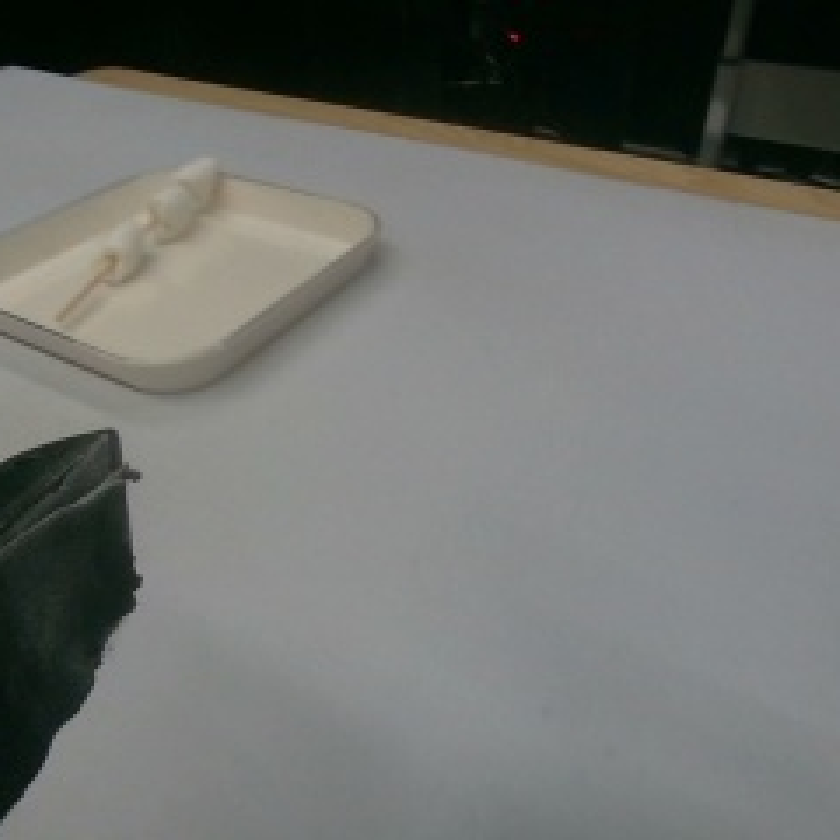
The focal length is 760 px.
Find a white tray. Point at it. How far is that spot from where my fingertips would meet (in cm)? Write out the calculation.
Where the fingertips would meet: pixel (475, 463), depth ≈ 11.2 cm
White tray: pixel (274, 246), depth ≈ 36.9 cm
Forward = object depth − fingertip depth = 36.9 − 11.2 = 25.7 cm
Right of the fingertips ≈ -7.7 cm
Down from the fingertips ≈ -9.0 cm
Distance = √(forward² + right² + down²) = √(25.7² + (-7.7)² + (-9.0)²) = 28.3 cm
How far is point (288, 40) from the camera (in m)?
1.583
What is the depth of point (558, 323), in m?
0.313
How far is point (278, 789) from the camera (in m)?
0.166
